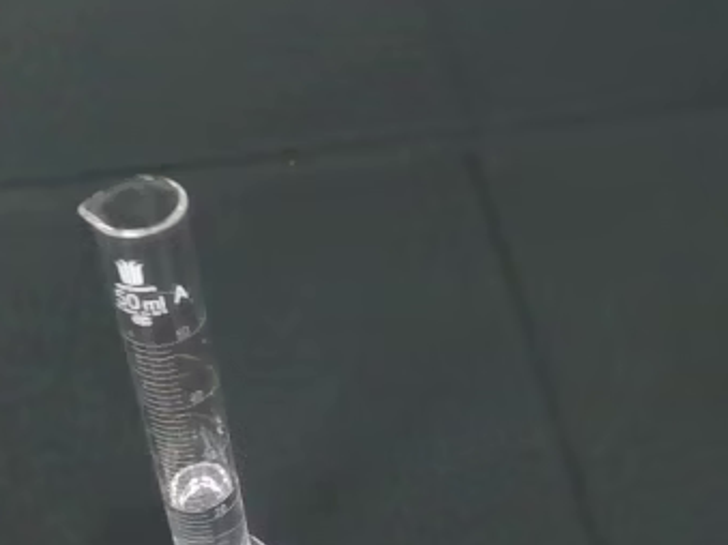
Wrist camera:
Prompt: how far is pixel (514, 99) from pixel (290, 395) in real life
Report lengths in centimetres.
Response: roughly 25.0 centimetres

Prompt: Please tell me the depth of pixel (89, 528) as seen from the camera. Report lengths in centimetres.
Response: roughly 53.0 centimetres

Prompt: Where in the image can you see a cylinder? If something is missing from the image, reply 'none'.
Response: (181, 445)

